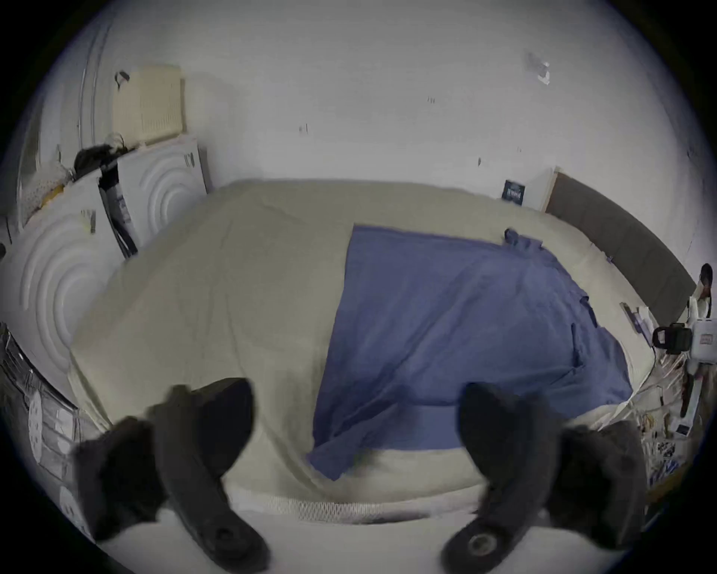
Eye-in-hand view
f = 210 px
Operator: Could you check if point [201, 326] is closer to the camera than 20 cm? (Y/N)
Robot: N
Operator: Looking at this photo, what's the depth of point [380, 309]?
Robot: Close to 32.2 cm.
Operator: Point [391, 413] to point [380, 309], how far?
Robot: Straight line: 16.0 cm.
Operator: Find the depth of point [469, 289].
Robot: Maybe 36.2 cm.
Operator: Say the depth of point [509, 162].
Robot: Roughly 92.0 cm.
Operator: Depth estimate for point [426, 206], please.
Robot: Estimated at 68.5 cm.
